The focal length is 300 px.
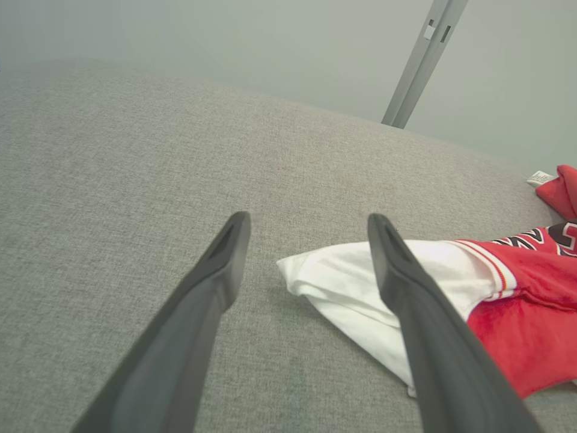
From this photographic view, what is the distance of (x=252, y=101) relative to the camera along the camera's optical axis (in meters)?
0.37

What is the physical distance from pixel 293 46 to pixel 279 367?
67.1cm

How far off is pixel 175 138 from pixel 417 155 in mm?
277

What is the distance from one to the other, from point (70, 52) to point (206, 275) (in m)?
0.86

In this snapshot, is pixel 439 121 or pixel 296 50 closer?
pixel 296 50

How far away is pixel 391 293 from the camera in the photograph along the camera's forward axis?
81 mm

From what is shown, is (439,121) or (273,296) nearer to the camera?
(273,296)

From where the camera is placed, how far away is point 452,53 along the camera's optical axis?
637mm

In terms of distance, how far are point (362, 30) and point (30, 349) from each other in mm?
725

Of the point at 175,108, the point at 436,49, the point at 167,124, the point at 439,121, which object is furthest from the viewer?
the point at 439,121

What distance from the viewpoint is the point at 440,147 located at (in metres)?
0.41

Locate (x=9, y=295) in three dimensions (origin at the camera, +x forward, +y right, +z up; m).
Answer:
(0.147, -0.141, -0.040)

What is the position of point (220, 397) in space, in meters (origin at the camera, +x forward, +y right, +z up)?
(0.139, -0.032, -0.085)

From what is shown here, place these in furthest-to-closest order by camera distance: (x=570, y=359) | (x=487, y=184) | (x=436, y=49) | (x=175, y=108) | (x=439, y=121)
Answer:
(x=439, y=121) > (x=436, y=49) > (x=487, y=184) > (x=175, y=108) > (x=570, y=359)

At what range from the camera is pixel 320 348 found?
0.532 feet

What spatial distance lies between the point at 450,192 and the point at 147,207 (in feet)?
0.94

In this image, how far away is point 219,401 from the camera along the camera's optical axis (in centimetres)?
13.8

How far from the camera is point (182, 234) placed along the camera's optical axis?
0.631ft

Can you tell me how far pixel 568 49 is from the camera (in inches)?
23.95

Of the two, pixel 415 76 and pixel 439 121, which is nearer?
pixel 415 76

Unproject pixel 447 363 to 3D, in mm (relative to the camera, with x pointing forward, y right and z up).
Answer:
(58, 32, -30)

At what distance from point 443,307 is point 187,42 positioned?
75.5 centimetres

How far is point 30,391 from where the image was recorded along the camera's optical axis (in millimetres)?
125
